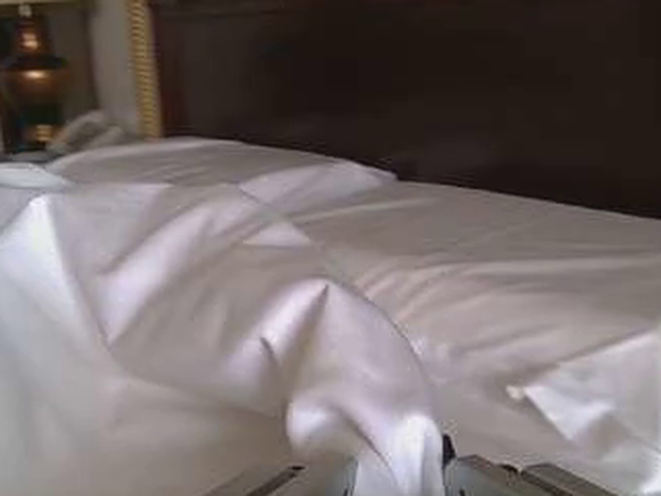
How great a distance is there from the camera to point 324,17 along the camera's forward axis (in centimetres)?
158.4

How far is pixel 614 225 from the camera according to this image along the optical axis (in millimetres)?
997

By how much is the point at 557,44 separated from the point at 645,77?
0.15 meters

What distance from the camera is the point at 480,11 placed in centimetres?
128.4

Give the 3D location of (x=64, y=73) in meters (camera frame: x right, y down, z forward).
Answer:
(-0.825, -0.545, 2.532)

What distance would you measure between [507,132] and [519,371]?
636mm

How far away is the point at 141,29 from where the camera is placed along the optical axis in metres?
2.21

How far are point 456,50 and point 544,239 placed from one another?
1.637ft

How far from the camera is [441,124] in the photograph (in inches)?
55.37

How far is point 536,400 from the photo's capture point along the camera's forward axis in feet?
2.34

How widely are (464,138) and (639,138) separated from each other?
1.089ft

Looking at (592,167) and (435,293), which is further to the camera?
(592,167)

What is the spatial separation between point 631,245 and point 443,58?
58.0 centimetres

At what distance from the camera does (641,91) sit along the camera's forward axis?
3.589ft

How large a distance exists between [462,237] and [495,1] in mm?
464

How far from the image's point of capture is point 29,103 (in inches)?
96.71

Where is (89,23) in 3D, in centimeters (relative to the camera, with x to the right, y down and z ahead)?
(-75.4, -70.4, 255.2)

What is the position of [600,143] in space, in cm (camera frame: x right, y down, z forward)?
(39.2, -15.2, 116.3)

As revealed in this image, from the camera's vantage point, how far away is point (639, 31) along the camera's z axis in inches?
42.43
